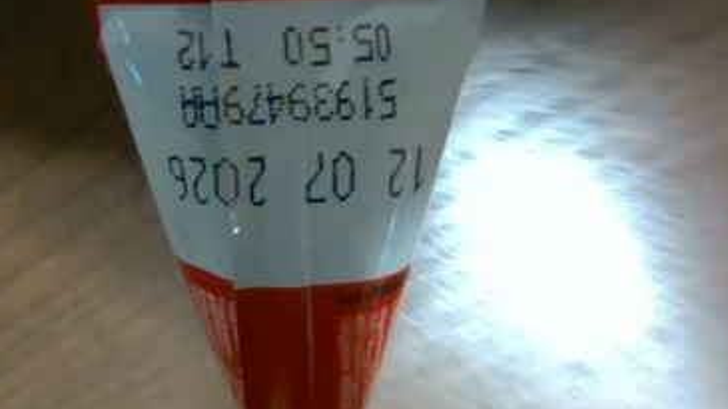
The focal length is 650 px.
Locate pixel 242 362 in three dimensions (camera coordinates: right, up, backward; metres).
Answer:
(-0.013, -0.016, -0.065)

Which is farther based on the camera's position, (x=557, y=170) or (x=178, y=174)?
(x=557, y=170)

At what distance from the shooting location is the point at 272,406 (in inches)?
2.59

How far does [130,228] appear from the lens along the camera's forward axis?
0.088m

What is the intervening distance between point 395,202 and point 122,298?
0.052m

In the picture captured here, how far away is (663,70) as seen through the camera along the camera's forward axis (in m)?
0.076

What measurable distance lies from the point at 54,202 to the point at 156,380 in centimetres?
3.7

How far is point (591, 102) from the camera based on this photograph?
0.078 metres

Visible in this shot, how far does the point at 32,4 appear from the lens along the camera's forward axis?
0.071 m

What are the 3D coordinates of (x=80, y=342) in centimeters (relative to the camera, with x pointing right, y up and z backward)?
(-4.6, -2.2, -10.0)

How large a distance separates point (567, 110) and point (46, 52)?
6.1 centimetres

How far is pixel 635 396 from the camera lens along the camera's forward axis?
4.12 inches

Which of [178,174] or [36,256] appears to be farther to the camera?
[36,256]

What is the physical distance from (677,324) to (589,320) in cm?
1.2

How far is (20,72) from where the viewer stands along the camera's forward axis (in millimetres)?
75

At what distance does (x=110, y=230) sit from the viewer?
8.8 centimetres

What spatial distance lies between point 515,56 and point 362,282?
0.101ft

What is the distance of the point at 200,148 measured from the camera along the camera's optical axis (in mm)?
60

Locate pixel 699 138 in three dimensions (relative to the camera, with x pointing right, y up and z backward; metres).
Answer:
(0.038, 0.007, -0.080)

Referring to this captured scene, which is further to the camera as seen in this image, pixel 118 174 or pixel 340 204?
pixel 118 174

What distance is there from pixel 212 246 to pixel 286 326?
0.011 metres
